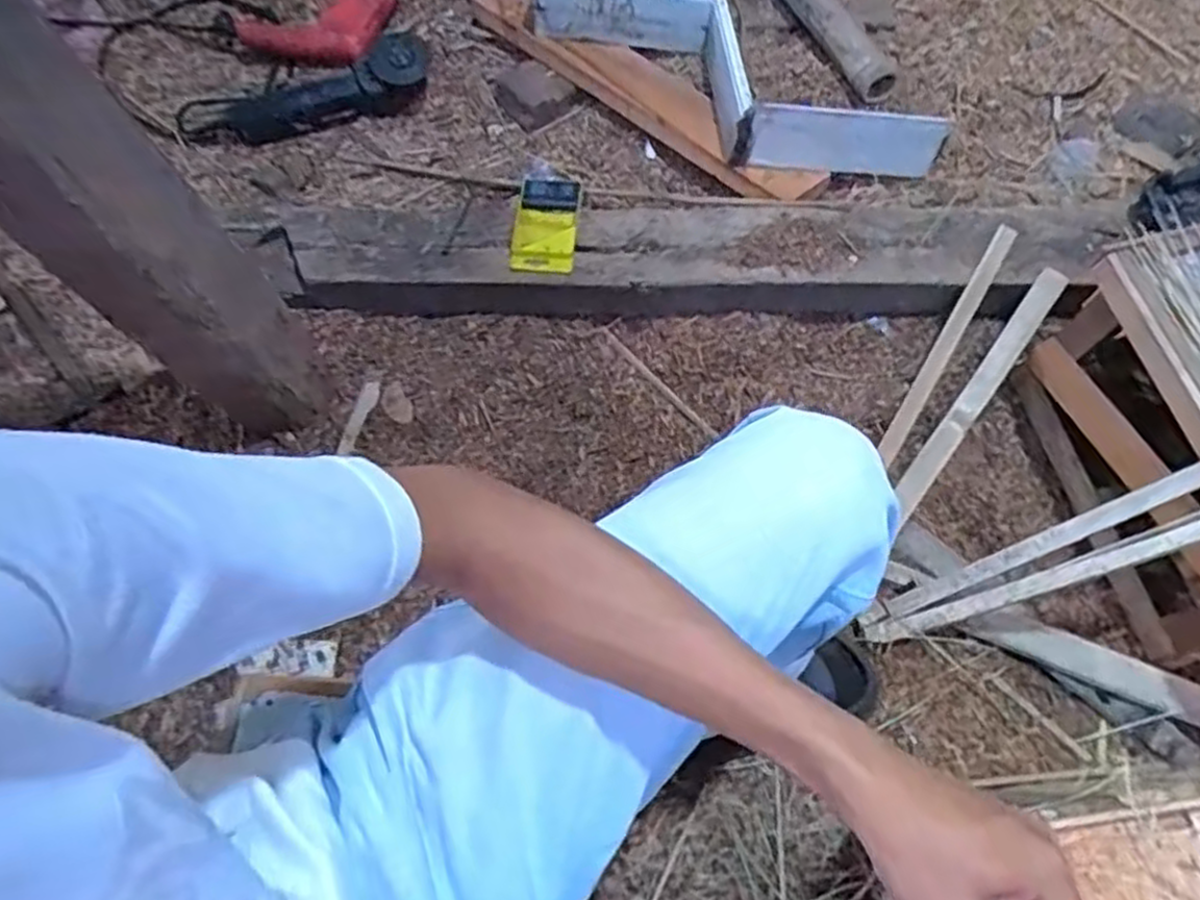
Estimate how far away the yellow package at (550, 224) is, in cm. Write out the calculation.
Edges: (551, 176), (539, 272)
Real size ~ 11.8 cm
Size in the image = sqrt((551 - 539)**2 + (272 - 176)**2) = 97 px
Focal length ~ 770 px
Distance from the camera = focal length * real size / size in the image = 770 * 11.8 / 97 = 93.7 cm
